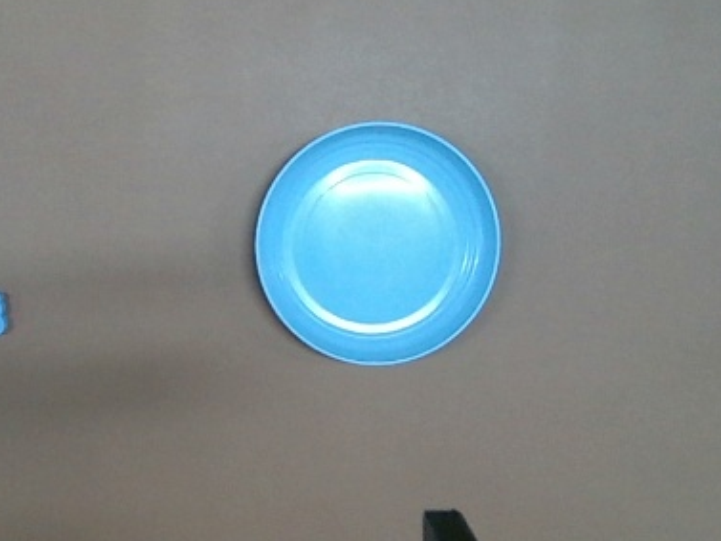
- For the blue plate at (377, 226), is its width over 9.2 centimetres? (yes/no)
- yes
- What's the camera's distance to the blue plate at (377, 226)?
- 61.1 centimetres
